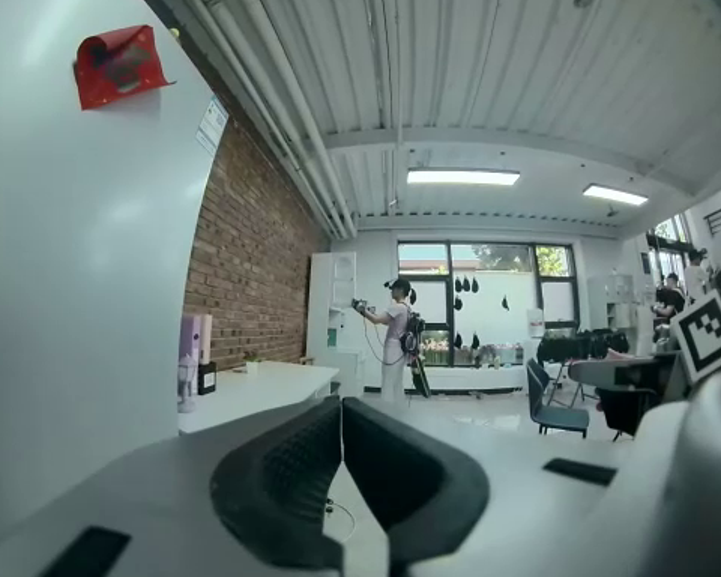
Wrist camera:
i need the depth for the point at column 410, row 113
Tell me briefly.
About 5.8 feet.
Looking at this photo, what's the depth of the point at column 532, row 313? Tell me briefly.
11.8 feet.
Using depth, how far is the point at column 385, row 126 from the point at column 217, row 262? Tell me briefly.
Around 6.5 feet, point to point.
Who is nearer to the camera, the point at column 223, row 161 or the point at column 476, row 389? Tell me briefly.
The point at column 223, row 161 is closer to the camera.
